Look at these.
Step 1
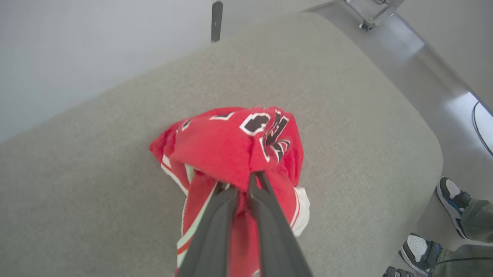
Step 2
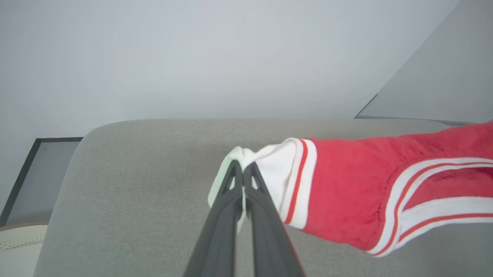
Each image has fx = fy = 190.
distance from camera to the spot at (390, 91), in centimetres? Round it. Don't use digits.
sixty centimetres

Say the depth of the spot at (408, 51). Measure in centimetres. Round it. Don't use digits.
forty-seven centimetres

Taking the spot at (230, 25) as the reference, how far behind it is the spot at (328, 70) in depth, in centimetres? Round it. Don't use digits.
eleven centimetres

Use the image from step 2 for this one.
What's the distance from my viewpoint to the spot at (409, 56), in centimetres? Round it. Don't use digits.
forty-nine centimetres

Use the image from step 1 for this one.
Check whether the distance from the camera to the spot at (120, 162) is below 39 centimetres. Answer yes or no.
yes

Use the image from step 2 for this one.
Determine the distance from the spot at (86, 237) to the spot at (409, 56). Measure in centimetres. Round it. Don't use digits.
eighty-four centimetres

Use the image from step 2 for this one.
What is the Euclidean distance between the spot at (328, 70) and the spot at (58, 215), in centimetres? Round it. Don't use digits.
seventy centimetres

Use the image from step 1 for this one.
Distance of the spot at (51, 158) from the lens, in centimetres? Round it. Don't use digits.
twenty-five centimetres

